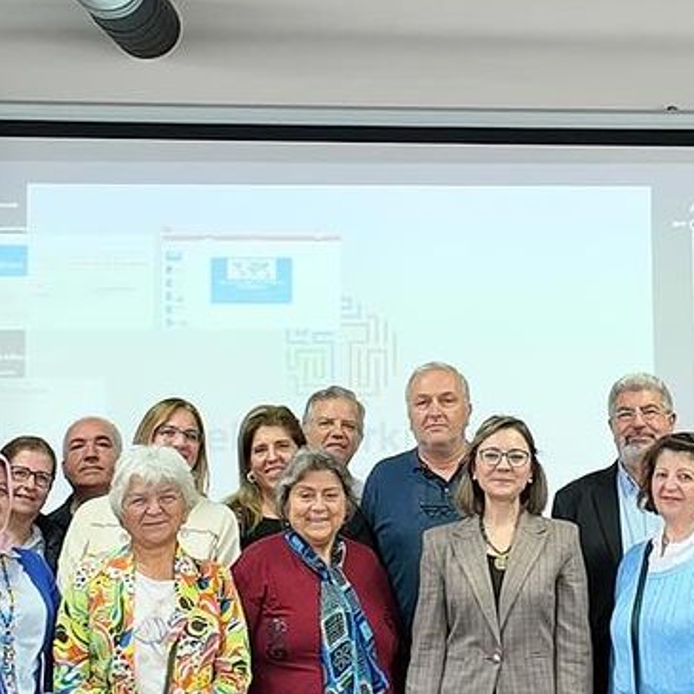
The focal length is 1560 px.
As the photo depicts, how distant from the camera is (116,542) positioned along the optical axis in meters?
3.81

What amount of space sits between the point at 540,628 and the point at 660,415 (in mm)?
831

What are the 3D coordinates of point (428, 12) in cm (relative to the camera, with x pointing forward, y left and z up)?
(625, -33, 134)

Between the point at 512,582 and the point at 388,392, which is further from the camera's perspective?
the point at 388,392

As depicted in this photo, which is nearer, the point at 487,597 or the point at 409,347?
the point at 487,597

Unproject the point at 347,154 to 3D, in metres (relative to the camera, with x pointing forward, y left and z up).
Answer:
(6.15, 0.00, 0.76)

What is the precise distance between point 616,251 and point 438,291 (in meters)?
0.72

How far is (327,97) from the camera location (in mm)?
6216

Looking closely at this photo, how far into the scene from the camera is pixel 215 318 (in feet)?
20.0

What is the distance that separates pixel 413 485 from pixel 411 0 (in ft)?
9.33

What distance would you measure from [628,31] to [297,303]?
1718 millimetres

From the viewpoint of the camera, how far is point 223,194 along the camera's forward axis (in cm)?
611

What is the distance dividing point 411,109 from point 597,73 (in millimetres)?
766

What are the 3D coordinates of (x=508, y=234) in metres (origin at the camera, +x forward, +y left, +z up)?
(6.18, -0.64, 0.44)

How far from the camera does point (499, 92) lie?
20.4 feet

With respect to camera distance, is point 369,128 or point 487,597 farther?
point 369,128

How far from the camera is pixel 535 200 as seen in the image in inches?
243

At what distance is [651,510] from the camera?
3885mm

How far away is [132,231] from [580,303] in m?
1.79

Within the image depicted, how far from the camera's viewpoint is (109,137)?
6090mm

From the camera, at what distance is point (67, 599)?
3.36 metres
